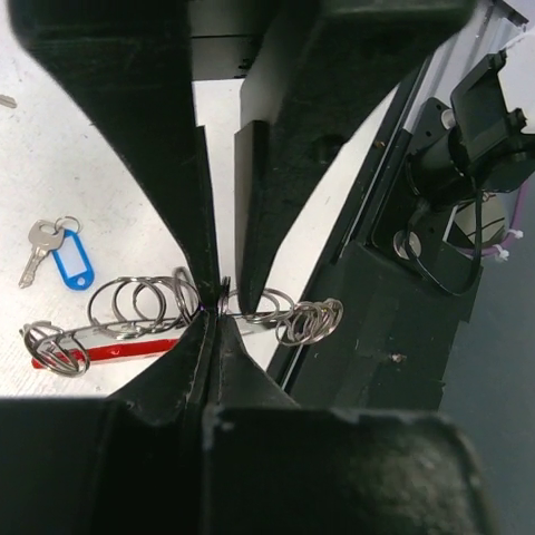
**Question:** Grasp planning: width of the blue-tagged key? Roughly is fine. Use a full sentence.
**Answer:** The width across the blue-tagged key works out to 0.02 m.

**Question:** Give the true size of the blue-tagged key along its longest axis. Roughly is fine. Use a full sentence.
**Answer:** The longest visible dimension of the blue-tagged key is 0.04 m.

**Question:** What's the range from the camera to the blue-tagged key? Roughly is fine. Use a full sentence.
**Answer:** The z-distance from the camera to the blue-tagged key is 0.33 m.

